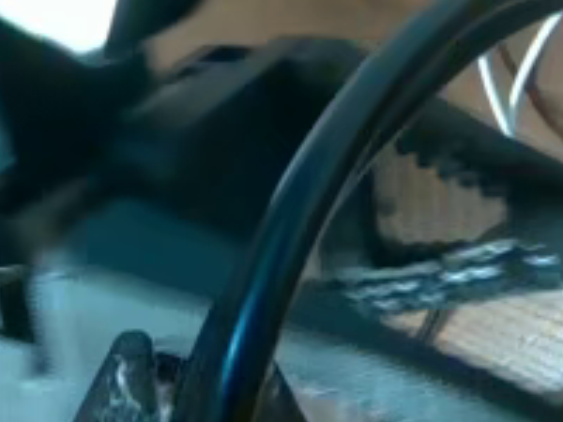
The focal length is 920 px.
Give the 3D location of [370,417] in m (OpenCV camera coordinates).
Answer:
(0.012, 0.028, 0.133)

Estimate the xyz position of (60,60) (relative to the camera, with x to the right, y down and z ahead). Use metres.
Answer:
(-0.041, -0.028, 0.164)

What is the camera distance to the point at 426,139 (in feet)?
0.633

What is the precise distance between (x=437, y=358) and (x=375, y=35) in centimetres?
24.0

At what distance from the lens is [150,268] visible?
0.140 metres

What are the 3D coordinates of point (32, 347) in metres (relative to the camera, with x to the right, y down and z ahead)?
(-0.039, 0.021, 0.143)

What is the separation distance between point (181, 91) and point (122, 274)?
0.067 m

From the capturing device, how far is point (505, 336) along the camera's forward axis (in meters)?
0.328

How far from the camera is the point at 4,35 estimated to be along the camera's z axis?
15.6cm

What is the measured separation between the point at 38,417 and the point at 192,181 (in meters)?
0.050

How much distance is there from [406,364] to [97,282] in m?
0.044

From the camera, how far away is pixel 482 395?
0.130 m

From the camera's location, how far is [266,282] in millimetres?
89

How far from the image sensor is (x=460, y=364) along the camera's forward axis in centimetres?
13.4

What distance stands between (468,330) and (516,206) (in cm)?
15.4

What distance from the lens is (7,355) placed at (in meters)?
0.146

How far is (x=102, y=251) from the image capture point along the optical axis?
14.0cm
